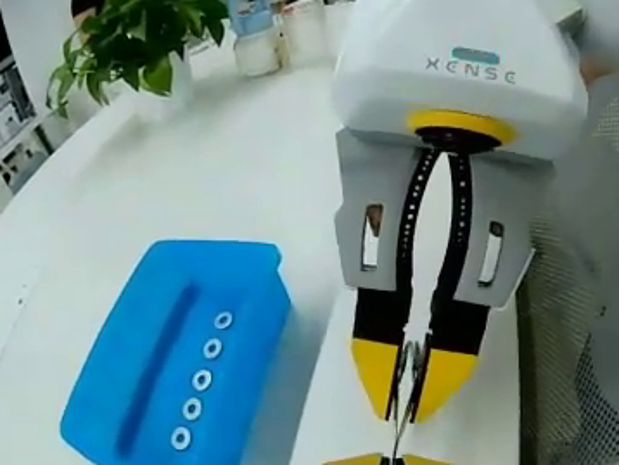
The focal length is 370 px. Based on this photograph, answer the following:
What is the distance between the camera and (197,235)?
0.358 m

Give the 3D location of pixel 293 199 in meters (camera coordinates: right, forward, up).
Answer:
(-0.017, 0.356, 0.032)

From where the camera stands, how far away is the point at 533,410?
0.596 ft

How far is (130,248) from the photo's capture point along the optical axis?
1.251 feet

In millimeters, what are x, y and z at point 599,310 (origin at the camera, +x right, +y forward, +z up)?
(191, 183, -49)

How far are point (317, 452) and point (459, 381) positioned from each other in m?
0.097

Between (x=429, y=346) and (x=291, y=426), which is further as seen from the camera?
(x=291, y=426)

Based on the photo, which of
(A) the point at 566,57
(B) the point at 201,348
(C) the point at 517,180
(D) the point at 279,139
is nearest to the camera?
(A) the point at 566,57

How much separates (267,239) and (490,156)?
231 mm

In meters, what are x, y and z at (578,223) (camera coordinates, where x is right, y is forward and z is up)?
(0.202, 0.223, 0.012)

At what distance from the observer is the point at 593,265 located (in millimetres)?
200

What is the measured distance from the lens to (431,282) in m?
0.244

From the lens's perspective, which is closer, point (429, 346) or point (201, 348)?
point (429, 346)

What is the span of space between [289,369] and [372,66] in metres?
0.199

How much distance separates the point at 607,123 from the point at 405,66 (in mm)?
245

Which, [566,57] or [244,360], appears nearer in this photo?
[566,57]

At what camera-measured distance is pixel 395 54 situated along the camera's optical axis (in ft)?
0.223

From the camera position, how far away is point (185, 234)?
1.198ft

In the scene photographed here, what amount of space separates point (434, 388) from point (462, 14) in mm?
141

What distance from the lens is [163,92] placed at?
59.4 centimetres

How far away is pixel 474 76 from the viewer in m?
0.063

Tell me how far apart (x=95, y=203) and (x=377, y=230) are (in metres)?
0.522

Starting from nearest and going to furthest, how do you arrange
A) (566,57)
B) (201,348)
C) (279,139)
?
1. (566,57)
2. (201,348)
3. (279,139)
